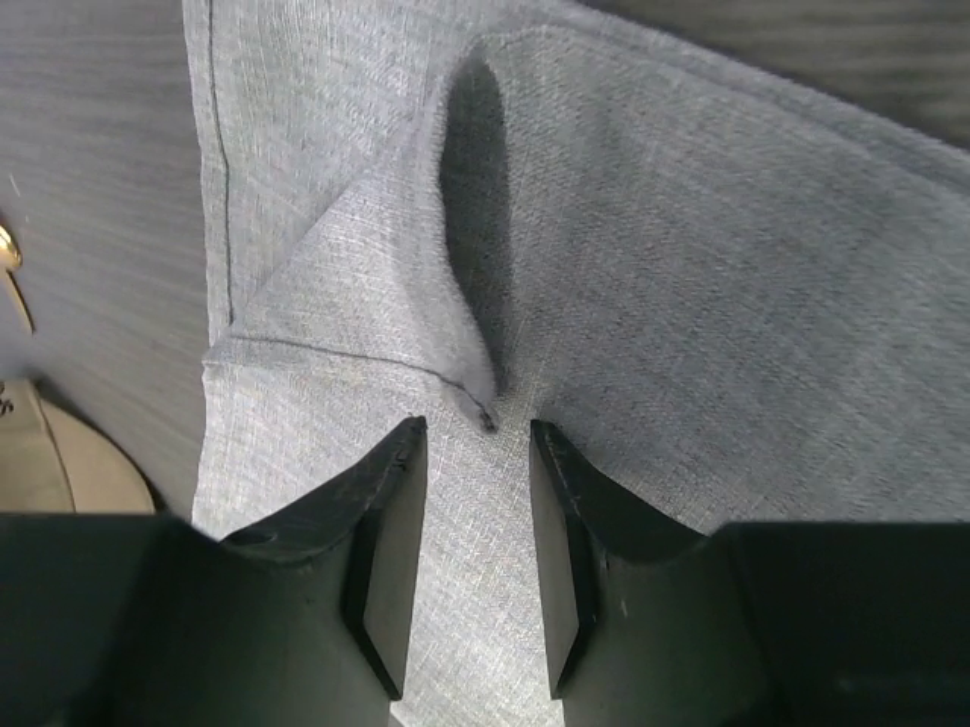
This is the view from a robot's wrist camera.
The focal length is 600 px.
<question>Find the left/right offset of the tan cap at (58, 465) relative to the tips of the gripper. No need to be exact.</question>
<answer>left: 27 centimeters</answer>
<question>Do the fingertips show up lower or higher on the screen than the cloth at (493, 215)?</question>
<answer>lower</answer>
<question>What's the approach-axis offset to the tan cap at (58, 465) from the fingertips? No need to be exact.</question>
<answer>about 11 centimeters</answer>
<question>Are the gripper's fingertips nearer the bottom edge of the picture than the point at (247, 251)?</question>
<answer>yes</answer>
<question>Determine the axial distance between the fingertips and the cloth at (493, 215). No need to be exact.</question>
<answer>about 3 centimeters</answer>
